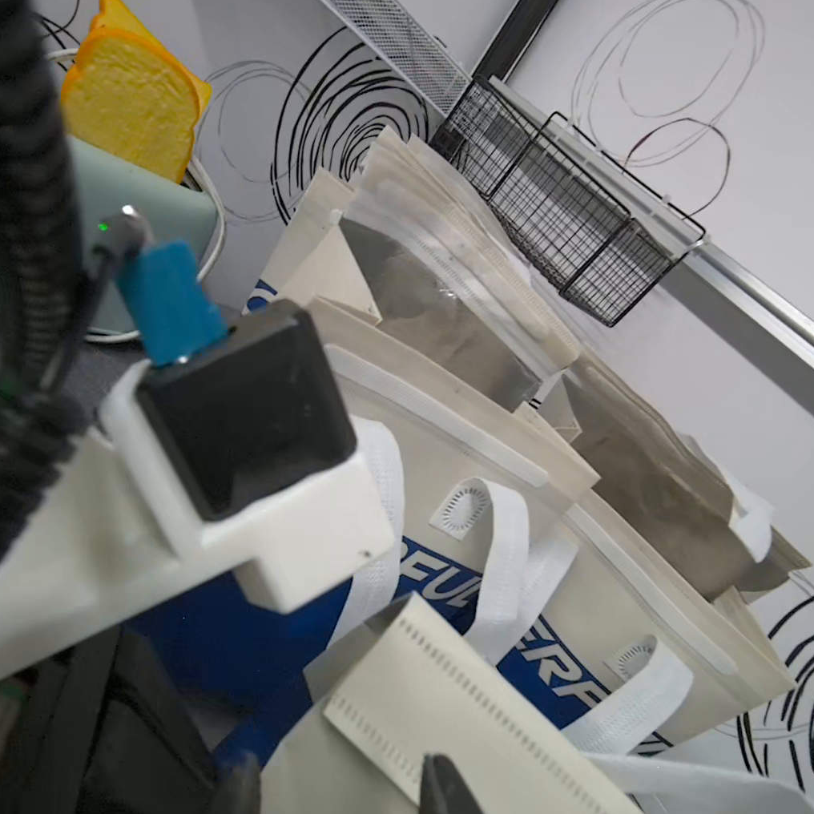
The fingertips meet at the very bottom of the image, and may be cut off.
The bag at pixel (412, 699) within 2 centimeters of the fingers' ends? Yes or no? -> no
